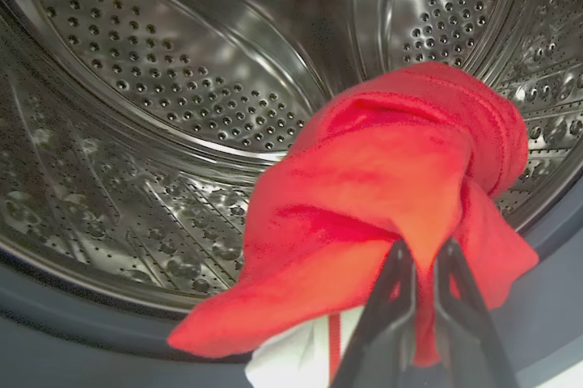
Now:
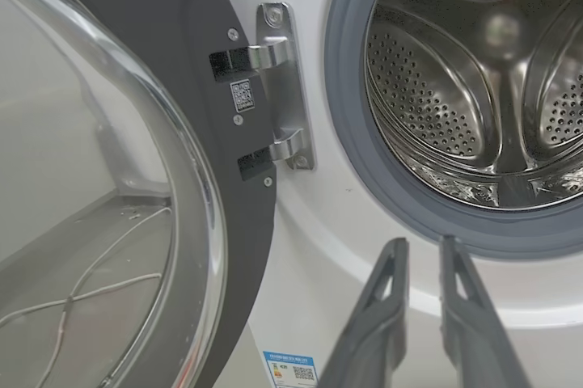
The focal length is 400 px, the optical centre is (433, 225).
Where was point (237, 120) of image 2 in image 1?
out of view
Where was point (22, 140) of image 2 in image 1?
out of view
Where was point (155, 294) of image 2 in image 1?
out of view
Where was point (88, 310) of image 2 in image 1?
out of view
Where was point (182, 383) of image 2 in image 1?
out of view
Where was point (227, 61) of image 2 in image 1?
out of view
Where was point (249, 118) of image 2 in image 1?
out of view
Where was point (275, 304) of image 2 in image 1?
out of view
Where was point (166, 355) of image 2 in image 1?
out of view
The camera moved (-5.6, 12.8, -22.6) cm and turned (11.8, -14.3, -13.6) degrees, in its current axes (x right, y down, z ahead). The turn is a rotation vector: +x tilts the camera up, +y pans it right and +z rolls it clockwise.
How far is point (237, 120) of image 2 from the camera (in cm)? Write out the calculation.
Match in image 1: out of view, so can't triangulate
Estimated depth ≈ 29.4 cm
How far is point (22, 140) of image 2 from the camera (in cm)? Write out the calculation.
Match in image 1: out of view, so can't triangulate
Estimated depth ≈ 19.1 cm
